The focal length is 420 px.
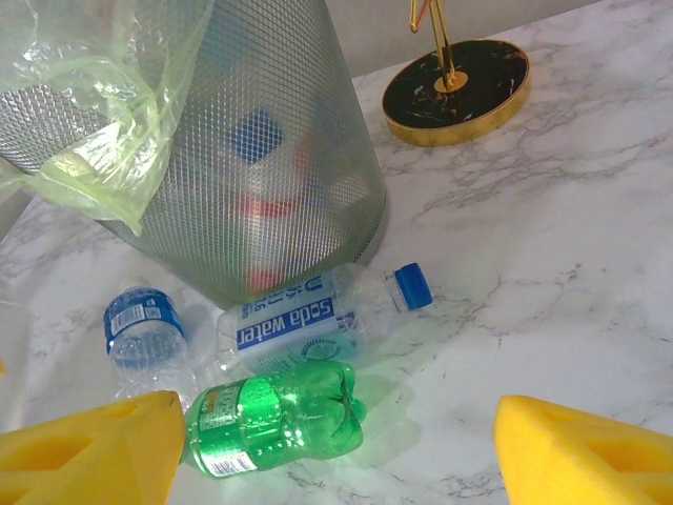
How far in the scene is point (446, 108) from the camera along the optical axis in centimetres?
41.7

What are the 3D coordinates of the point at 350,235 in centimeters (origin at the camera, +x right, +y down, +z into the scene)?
(1.1, -1.6, 32.7)

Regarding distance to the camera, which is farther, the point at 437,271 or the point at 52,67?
the point at 437,271

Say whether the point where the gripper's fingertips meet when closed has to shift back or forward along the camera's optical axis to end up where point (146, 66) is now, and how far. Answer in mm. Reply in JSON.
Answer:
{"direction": "forward", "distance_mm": 78}

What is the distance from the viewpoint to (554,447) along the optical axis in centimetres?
6.9

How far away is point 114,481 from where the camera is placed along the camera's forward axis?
67 millimetres

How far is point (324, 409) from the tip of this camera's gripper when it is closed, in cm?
17.5

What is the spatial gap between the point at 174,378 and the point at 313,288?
0.533ft

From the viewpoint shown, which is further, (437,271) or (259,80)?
(437,271)

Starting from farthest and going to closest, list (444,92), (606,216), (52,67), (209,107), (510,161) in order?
(444,92) > (510,161) > (606,216) > (209,107) > (52,67)

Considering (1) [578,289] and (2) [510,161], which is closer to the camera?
(1) [578,289]

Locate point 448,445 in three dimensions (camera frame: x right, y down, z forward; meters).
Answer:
(0.070, 0.118, 0.257)

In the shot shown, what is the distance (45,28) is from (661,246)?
357 millimetres

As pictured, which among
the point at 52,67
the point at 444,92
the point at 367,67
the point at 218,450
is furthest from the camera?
the point at 367,67

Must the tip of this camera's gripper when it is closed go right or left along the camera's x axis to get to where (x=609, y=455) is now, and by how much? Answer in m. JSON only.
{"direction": "right", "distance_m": 0.046}

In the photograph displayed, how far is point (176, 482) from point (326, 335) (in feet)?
0.56

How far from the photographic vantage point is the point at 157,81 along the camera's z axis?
0.18m

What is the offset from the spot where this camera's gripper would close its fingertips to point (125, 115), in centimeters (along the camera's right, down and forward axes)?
(-9.4, -9.8, 8.8)

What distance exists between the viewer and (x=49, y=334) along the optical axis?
49.2 cm

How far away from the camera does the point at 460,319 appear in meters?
0.30

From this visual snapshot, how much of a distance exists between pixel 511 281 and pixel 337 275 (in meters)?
0.13

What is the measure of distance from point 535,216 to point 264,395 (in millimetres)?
247

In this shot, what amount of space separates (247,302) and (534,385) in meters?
0.21

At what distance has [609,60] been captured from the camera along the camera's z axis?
397 millimetres

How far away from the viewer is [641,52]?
1.270 feet

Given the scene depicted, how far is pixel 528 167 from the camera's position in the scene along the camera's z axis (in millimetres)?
360

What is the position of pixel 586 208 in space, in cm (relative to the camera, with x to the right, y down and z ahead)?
(19.2, -3.6, 31.5)
